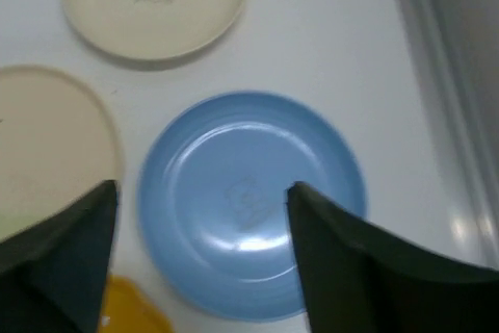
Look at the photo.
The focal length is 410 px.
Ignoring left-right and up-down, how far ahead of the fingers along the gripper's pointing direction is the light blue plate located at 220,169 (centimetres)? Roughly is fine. 14 cm.
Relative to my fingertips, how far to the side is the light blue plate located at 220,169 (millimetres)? 15 mm to the right.
